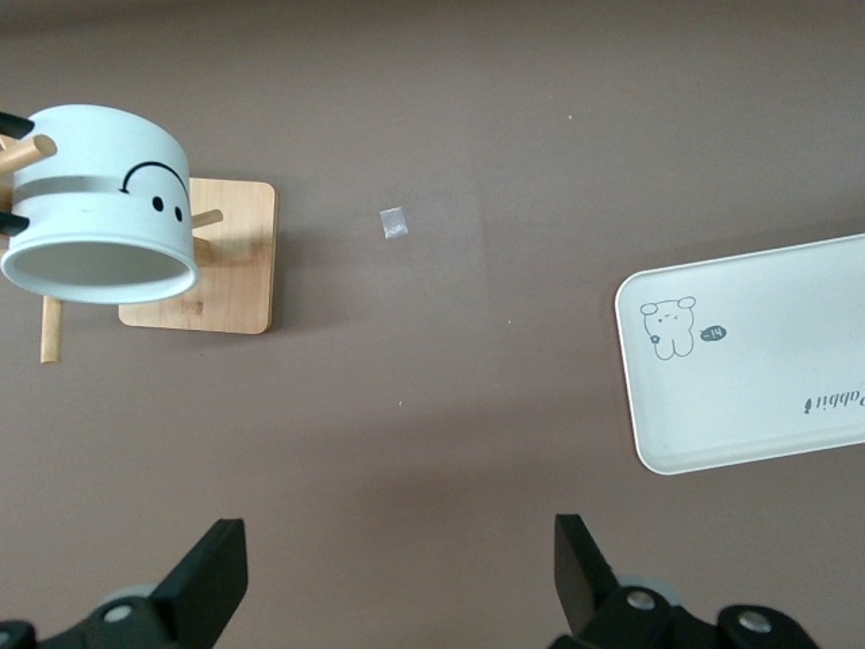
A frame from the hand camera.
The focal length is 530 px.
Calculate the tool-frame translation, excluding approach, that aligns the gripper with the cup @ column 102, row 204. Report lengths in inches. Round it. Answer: left by 6 inches and up by 5 inches
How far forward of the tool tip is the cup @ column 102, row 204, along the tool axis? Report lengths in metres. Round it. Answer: 0.11 metres
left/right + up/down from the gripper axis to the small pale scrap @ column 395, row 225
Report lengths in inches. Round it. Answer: left by 1 inch, then up by 5 inches
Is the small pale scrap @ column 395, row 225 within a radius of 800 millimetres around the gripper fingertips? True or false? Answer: true
